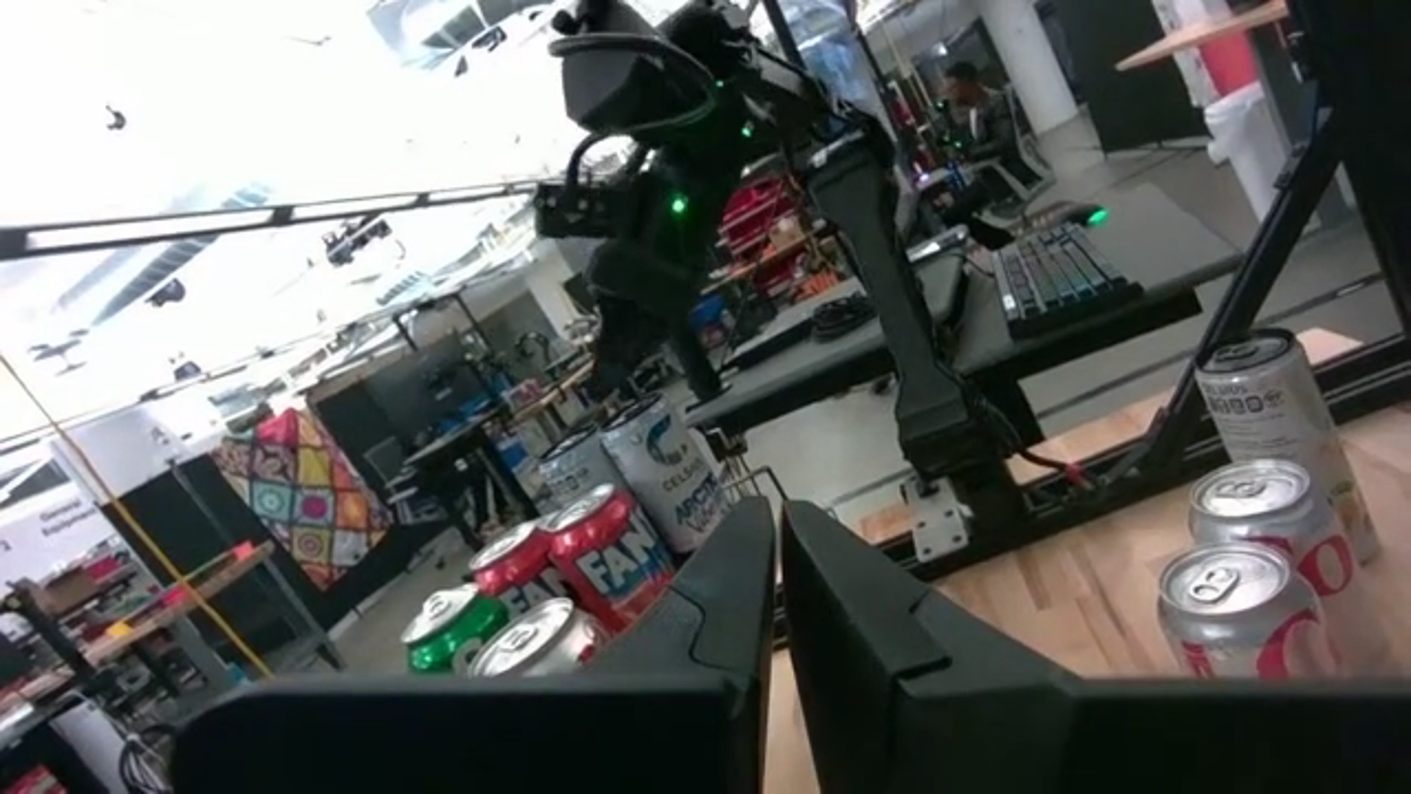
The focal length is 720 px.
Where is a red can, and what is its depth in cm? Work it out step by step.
Position in the image: (609, 554)
Endpoints: (569, 585), (653, 529)
Size in the image = √((653 − 569)² + (585 − 529)²) = 101 px
True size ≈ 6.6 cm
Distance = focal length × true size ÷ size in the image = 720 × 6.6 ÷ 101 = 47.0 cm
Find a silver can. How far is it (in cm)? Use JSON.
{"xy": [1237, 605], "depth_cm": 31.9}
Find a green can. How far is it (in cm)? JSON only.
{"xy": [464, 616], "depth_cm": 41.8}
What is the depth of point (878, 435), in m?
3.328
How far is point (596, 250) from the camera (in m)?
0.390
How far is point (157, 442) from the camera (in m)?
4.316
